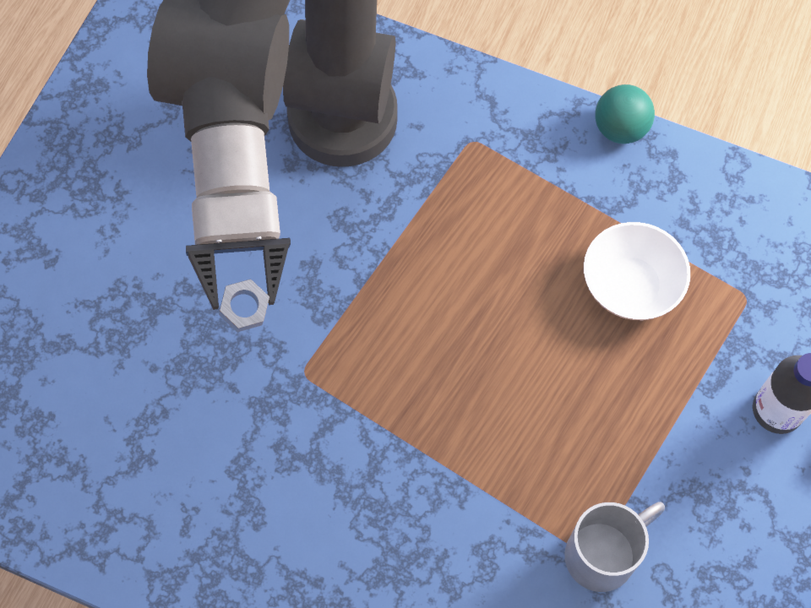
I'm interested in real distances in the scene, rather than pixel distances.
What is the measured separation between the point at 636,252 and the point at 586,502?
11.34 inches

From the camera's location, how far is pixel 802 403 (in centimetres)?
136.7

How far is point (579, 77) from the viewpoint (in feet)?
7.849

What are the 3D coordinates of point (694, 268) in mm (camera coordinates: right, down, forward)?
(319, -40, 1524)

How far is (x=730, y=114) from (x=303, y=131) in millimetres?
1069

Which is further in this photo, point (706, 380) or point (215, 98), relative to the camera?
point (706, 380)

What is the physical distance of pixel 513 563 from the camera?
1.394 meters

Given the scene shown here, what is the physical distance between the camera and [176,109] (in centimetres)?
159.4

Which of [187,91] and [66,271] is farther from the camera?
[66,271]

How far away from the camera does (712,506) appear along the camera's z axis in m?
1.420

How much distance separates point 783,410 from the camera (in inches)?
54.84

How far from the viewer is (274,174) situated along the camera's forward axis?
156.3 centimetres

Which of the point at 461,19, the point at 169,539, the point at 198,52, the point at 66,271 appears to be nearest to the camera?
the point at 198,52

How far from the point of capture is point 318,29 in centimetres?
140.1

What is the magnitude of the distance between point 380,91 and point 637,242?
328 mm

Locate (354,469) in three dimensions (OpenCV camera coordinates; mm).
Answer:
(-53, 172, 1430)

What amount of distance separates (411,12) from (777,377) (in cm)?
126.7
